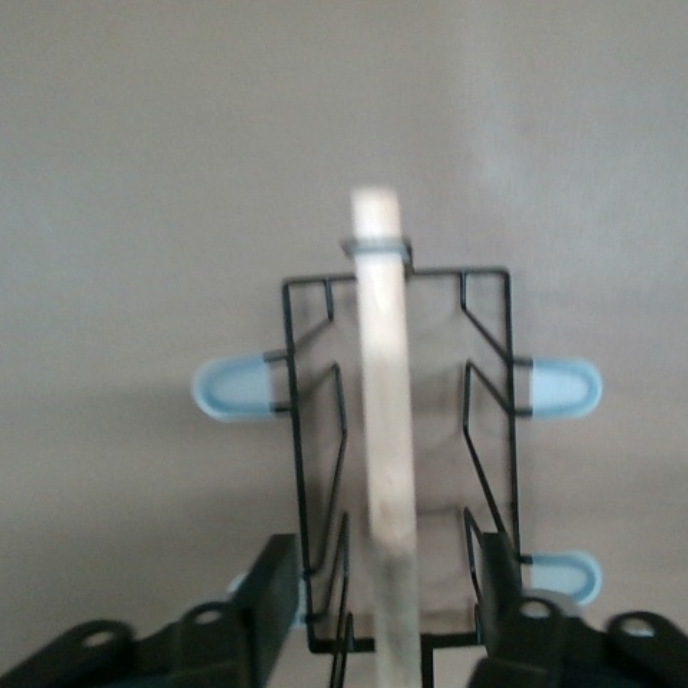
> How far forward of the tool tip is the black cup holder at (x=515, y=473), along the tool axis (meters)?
Roughly 0.172 m ahead of the tips.
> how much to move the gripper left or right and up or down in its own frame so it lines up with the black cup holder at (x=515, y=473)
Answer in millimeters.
Move the gripper 65 mm to the right and 28 mm down.
